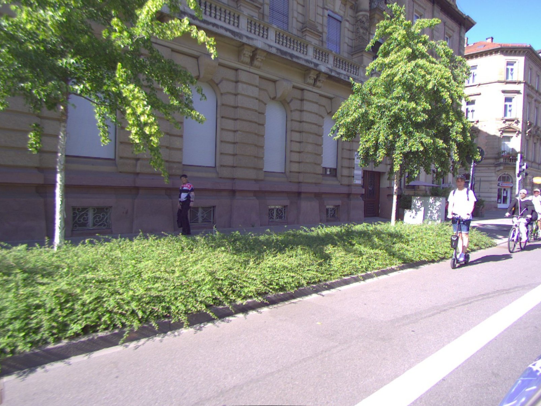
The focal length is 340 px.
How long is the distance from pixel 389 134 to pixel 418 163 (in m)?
2.92

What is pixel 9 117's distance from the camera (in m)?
7.87

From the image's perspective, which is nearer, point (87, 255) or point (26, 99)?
point (87, 255)

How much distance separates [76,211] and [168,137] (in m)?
3.26

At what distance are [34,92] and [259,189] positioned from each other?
28.6ft

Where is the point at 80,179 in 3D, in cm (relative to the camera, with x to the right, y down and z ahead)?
(-506, -59, 892)

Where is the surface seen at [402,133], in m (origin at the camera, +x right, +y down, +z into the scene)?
(3.91, -1.97, 9.87)

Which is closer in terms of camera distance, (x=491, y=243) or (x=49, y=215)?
(x=49, y=215)

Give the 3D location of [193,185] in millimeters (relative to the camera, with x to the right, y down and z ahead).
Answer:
(-2251, -507, 9857)

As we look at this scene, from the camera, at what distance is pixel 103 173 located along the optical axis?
9.37 meters

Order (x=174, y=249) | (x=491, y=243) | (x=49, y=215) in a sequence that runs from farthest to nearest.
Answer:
1. (x=491, y=243)
2. (x=49, y=215)
3. (x=174, y=249)

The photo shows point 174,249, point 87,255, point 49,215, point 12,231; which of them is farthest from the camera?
point 49,215

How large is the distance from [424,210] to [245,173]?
24.4 ft

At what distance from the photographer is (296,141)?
13935 mm

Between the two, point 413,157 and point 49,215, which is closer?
point 49,215

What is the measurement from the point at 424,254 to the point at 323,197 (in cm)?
742

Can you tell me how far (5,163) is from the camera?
25.9ft

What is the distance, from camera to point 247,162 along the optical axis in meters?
12.2

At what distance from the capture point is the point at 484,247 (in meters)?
10.2

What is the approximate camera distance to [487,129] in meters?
34.3

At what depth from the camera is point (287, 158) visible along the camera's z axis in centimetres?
1398

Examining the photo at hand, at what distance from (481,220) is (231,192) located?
15.3 m

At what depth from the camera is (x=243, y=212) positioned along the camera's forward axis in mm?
12107
